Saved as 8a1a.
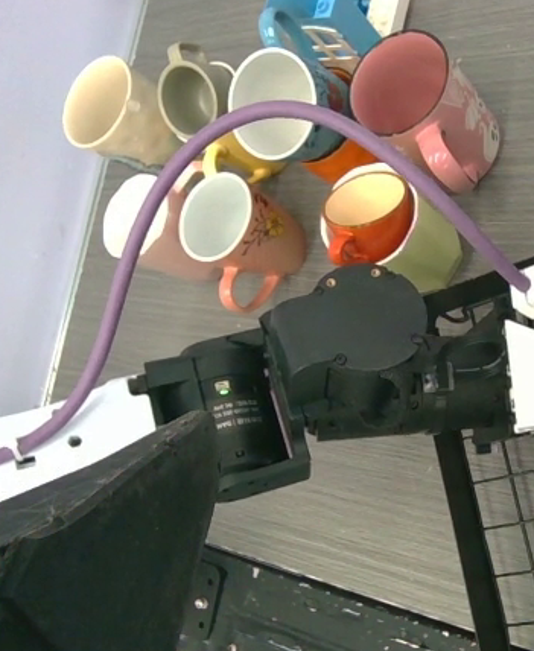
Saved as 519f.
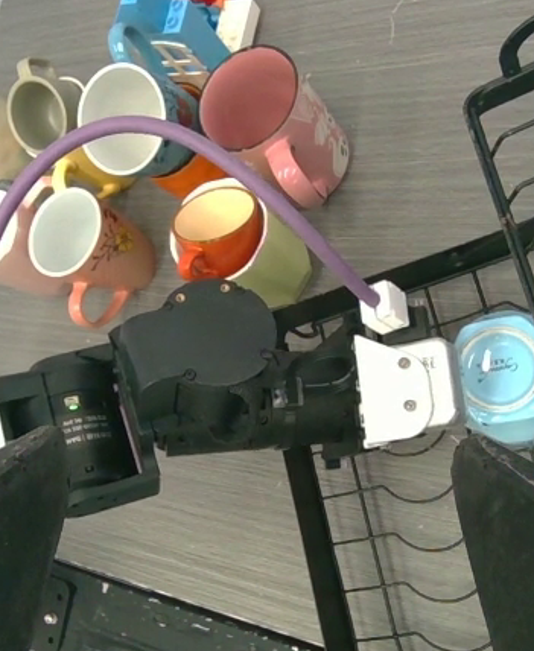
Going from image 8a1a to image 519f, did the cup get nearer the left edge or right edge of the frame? left edge
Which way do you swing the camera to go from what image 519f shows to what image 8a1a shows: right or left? left
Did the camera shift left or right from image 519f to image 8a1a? left
